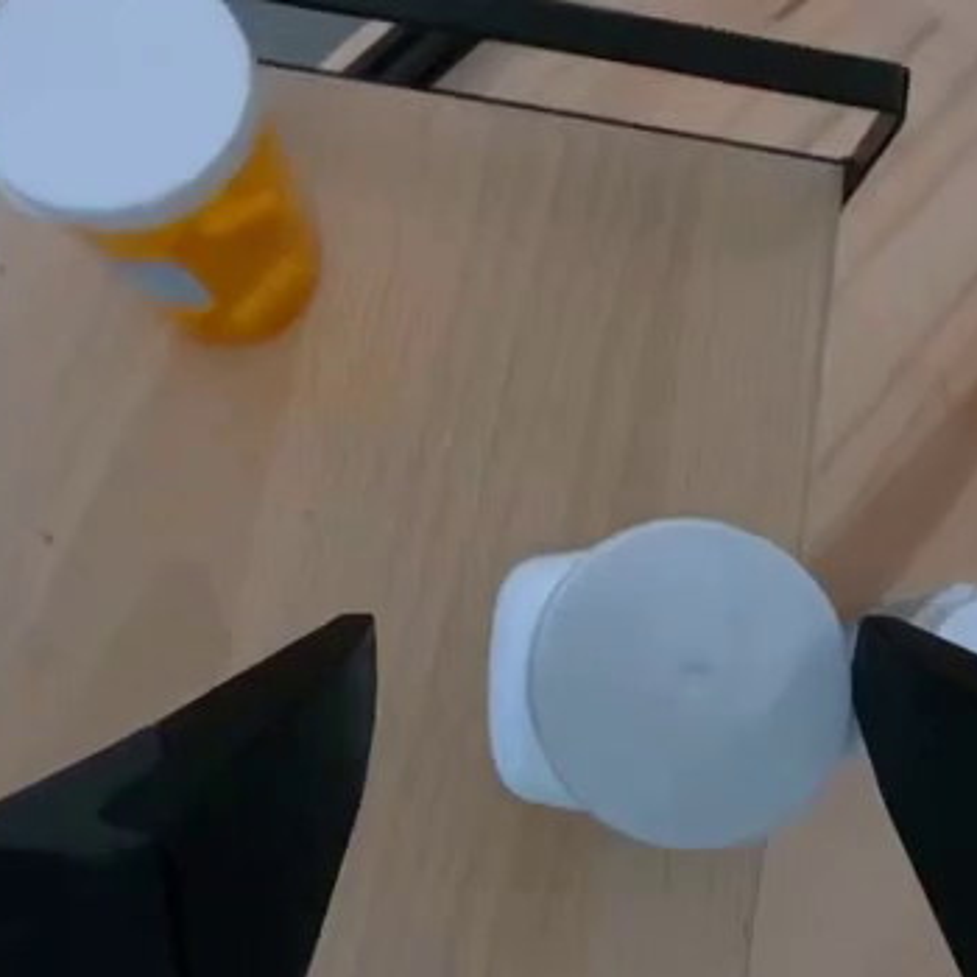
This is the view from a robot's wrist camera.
**The white bottle at 679,682 is the target. Which way does the orange bottle at 149,163 have to move in the image to reach it, right or left?**
right

**From the white bottle at 679,682, which vertical direction in the image leads to the orange bottle at 149,163? Say up or down.**
up

**Would a 3 in forward shift leave the gripper's fingertips beyond the orange bottle at 149,163? Yes or no?**
Yes

